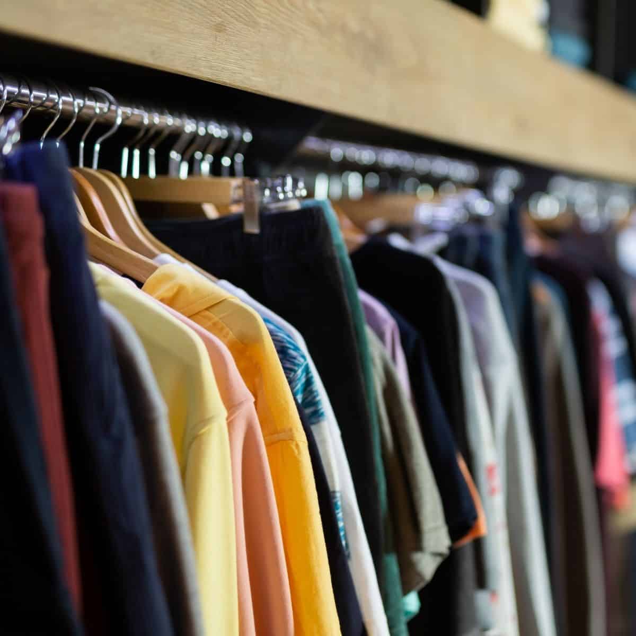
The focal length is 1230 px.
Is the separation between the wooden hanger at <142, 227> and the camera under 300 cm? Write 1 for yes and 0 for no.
1
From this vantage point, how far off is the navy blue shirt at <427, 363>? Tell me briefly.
Close to 176 cm.
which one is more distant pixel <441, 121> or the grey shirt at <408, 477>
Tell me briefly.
Pixel <441, 121>, by depth.
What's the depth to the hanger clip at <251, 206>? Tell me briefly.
The hanger clip at <251, 206> sits about 156 cm away.
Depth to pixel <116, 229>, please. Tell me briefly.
152 cm from the camera.
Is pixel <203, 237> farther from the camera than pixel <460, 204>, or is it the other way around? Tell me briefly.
It's pixel <460, 204>.
